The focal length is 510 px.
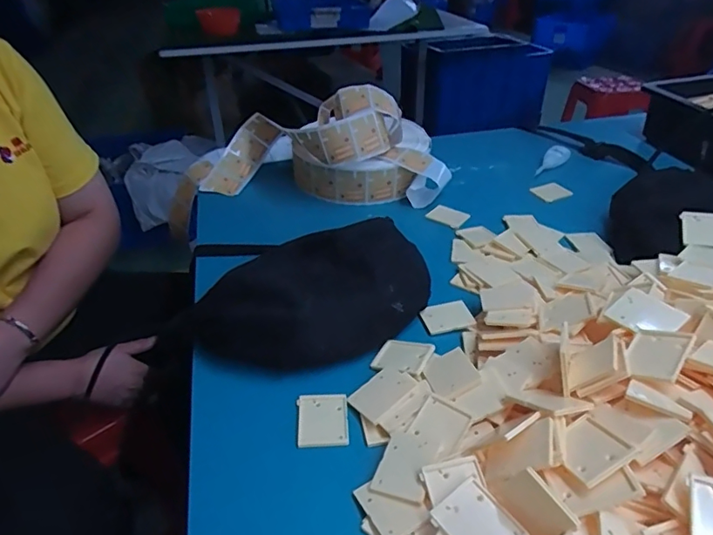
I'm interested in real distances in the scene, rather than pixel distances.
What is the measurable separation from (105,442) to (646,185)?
0.843 meters

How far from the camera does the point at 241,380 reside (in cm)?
44.5

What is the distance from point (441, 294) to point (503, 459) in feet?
0.759

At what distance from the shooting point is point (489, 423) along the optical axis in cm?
40.8

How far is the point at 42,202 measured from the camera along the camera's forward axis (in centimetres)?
61.9

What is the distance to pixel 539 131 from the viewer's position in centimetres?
93.5

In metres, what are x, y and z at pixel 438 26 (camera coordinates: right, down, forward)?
(0.341, -0.996, 2.105)

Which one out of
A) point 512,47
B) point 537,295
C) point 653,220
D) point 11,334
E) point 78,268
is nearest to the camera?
point 537,295

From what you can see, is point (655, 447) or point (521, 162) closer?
point (655, 447)

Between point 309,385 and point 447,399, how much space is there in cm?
12.2

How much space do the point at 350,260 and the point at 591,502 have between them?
29.5 cm

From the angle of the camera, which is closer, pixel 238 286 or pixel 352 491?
pixel 352 491

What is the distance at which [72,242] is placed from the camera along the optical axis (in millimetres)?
704

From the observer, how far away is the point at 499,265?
0.609 m

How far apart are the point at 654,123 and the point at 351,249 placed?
69.8 centimetres

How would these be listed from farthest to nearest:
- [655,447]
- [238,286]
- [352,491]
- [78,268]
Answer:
[78,268]
[238,286]
[352,491]
[655,447]

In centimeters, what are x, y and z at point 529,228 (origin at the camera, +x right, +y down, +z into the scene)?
(23.3, -5.2, 68.5)

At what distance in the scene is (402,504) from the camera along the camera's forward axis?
0.356 m

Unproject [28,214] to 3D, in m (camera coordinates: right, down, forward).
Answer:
(-0.388, -0.062, 0.602)

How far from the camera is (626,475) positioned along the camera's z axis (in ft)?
1.036

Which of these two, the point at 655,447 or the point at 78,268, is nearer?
the point at 655,447

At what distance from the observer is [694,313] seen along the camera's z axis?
1.360 feet

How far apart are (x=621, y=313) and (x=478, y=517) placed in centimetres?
21.5
